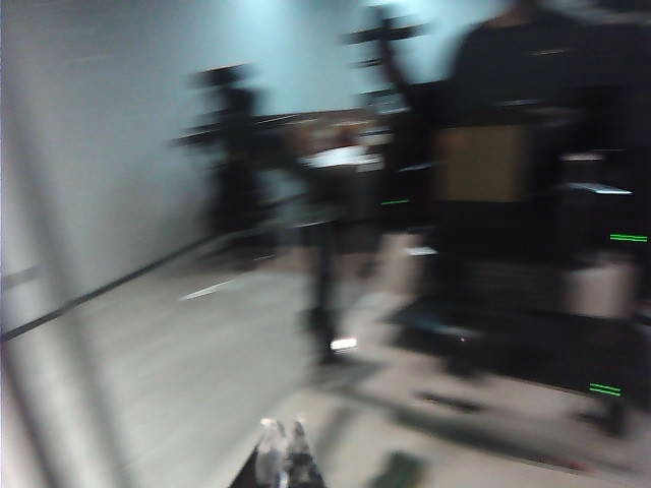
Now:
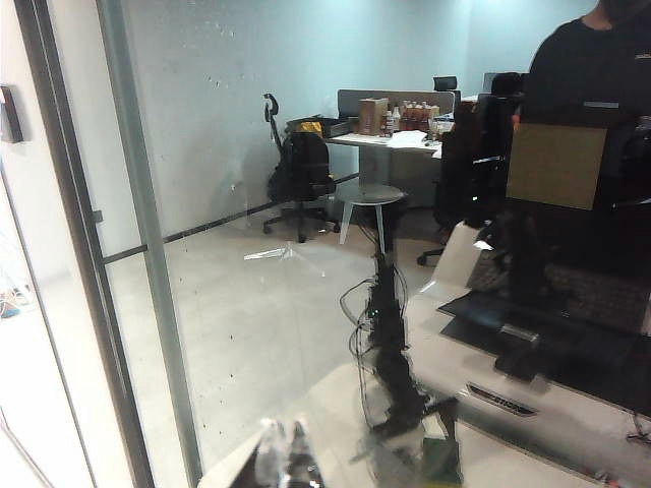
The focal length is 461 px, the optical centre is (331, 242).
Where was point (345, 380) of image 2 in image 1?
[300, 409]
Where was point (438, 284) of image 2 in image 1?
[382, 295]
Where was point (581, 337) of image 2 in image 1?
[520, 326]
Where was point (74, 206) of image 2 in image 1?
out of view
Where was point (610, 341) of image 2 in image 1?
[547, 325]
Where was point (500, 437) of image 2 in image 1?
[459, 439]
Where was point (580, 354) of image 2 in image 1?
[521, 343]
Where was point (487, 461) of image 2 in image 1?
[449, 465]
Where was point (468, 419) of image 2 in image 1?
[425, 426]
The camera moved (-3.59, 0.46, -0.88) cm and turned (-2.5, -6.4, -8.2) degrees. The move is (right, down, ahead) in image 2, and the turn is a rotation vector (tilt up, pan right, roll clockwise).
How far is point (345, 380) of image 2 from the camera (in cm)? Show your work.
Match in image 1: (300, 409)
Lens distortion: small
Corrected for the turn = (300, 409) rotated by (2.5, 6.4, 8.2) degrees = (330, 384)
Parallax in x = 330 - 345 = -15 px
Pixels from centre = 330 - 331 = -1 px
Depth = (focal length * move right - pixels from centre * move ahead) / parallax = (461 * (-3.59) - (-1) * (-0.88)) / (-15) = (-1654.99 - 0.88) / (-15) = -1655.87 / (-15) = 110.4 cm
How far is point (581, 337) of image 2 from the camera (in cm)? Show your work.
Match in image 1: (520, 326)
Lens distortion: small
Corrected for the turn = (520, 326) rotated by (2.5, 6.4, 8.2) degrees = (568, 340)
Parallax in x = 568 - 581 = -13 px
Pixels from centre = 568 - 331 = 237 px
Depth = (focal length * move right - pixels from centre * move ahead) / parallax = (461 * (-3.59) - 237 * (-0.88)) / (-13) = (-1654.99 - (-208.56)) / (-13) = -1446.43 / (-13) = 111.3 cm
